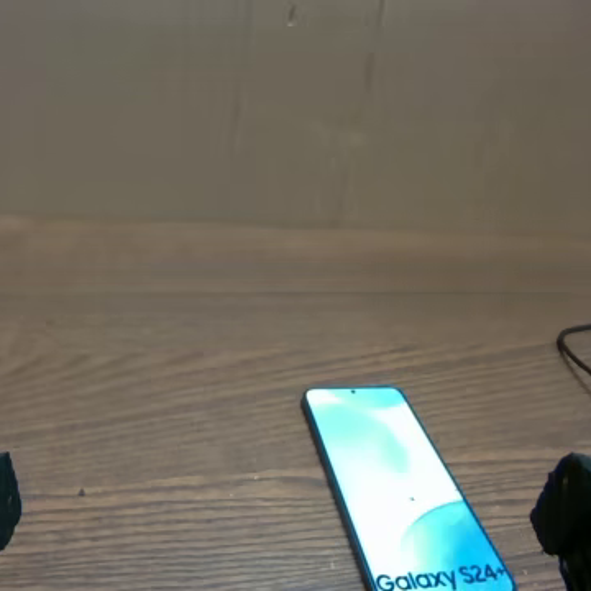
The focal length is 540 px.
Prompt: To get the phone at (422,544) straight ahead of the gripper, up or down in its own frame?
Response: down

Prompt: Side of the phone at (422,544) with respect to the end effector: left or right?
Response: right

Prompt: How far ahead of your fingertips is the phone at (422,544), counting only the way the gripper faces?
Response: 122 mm

